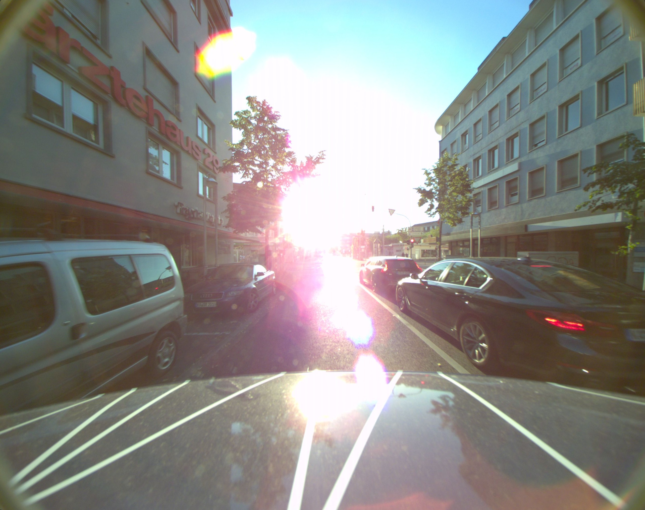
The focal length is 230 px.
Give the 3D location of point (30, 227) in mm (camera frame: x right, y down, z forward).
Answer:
(-6595, -670, 5094)

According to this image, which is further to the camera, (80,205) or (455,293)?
(80,205)

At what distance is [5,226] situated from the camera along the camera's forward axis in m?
4.71

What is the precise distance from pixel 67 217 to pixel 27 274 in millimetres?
3578

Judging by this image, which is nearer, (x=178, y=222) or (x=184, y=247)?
(x=178, y=222)

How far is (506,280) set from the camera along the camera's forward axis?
302cm

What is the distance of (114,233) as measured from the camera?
711 cm

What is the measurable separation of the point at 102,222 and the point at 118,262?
339cm

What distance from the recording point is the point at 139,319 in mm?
2591

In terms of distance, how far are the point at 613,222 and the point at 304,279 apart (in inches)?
587

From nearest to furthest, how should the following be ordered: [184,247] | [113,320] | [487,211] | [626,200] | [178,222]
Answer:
[113,320] < [626,200] < [178,222] < [184,247] < [487,211]

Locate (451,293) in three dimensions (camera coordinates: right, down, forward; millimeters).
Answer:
(2285, 643, 4050)

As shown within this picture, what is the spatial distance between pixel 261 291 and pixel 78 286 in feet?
16.4

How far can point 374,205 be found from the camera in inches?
861

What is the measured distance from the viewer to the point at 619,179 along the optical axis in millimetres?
6629

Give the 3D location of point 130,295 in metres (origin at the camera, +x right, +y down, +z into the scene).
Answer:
(-2.22, 0.43, 2.60)

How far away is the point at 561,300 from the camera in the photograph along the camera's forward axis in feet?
8.95

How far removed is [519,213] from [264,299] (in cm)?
1760

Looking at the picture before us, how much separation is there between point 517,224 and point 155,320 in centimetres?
2011

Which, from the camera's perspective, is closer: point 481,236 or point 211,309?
point 211,309

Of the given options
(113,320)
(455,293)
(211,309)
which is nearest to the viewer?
(113,320)

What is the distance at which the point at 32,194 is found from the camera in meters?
5.05

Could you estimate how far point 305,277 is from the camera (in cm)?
1726
